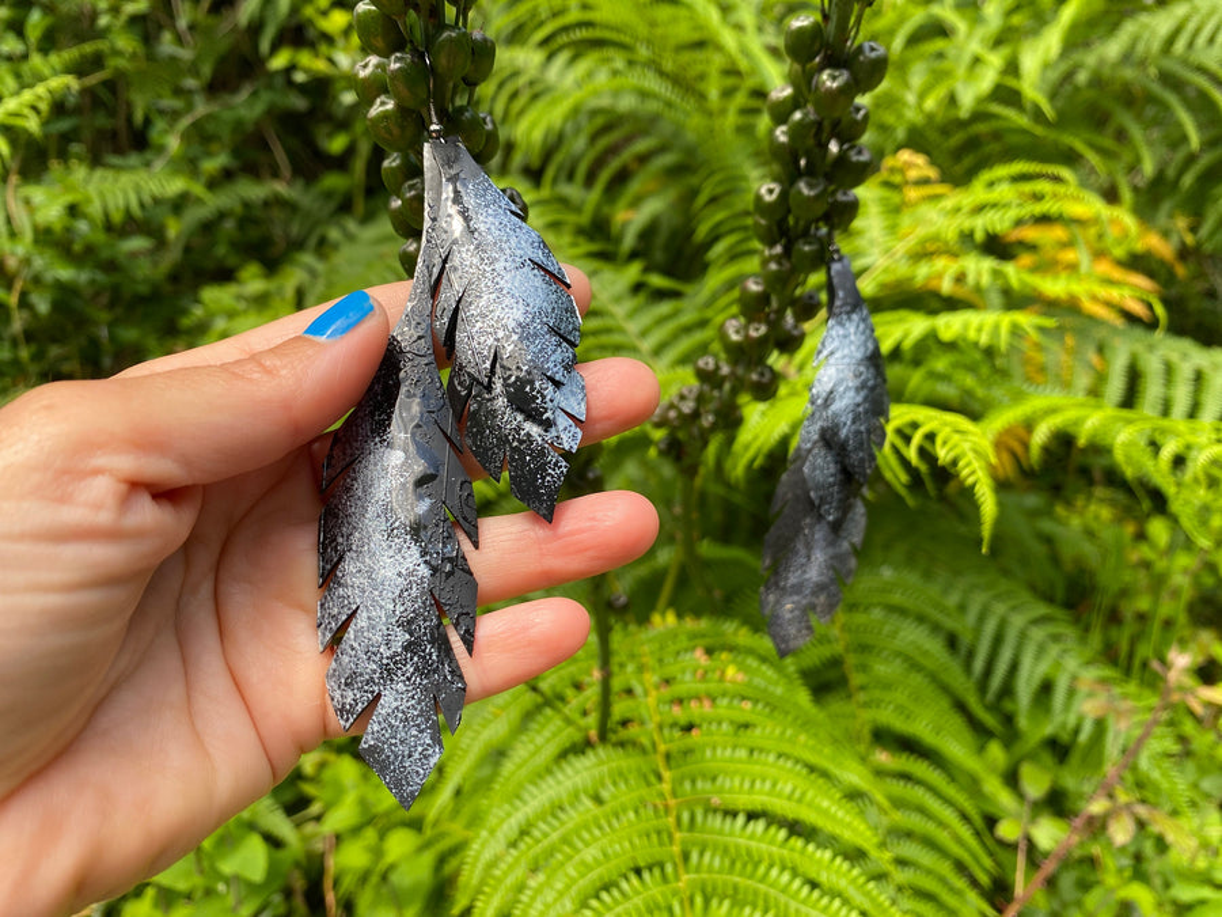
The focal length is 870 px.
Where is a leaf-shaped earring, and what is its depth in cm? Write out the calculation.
Pixel: (427, 469)
Endpoints: (378, 773), (503, 197)
Size in pixels = √((503 - 378)² + (773 - 197)²) = 589 px
Physical size ≈ 11.8 cm
Depth = focal length · physical size / size in pixels = 870 · 11.8 / 589 = 17.4 cm
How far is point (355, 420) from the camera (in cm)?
18.6
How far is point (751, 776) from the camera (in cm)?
23.4
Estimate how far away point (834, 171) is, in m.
0.186
